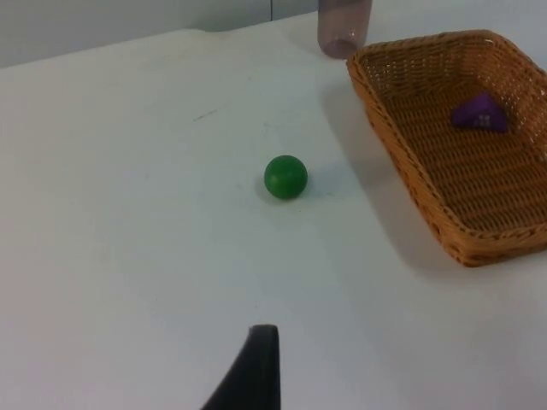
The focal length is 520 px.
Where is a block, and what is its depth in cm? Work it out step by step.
Position in the image: (480, 113)
Endpoints: (478, 128), (482, 92)
Span in the image = √((482 − 478)² + (128 − 92)²) = 36 px
True span ≈ 4.0 cm
Depth = focal length × true span ÷ span in the image = 520 × 4.0 ÷ 36 = 57.8 cm
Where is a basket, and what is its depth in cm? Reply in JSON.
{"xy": [401, 161], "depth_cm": 50.0}
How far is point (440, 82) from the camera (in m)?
0.65
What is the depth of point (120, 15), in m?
0.73
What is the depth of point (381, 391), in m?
0.41
